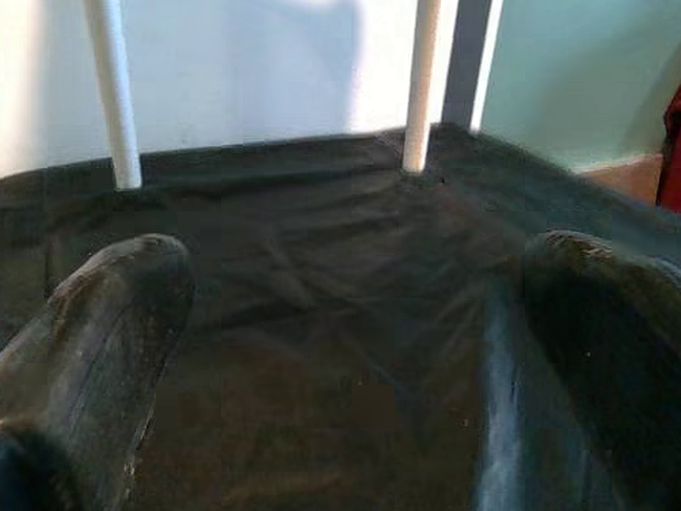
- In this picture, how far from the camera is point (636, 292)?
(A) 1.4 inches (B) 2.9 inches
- (B)
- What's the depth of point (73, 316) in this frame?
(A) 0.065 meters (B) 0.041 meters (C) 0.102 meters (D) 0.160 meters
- (A)
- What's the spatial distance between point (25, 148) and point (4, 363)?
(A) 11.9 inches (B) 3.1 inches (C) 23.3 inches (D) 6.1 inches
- (C)
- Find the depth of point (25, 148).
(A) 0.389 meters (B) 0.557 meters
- (B)
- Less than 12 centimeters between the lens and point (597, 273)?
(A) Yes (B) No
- (A)
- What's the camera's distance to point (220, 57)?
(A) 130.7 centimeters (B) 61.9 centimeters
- (B)
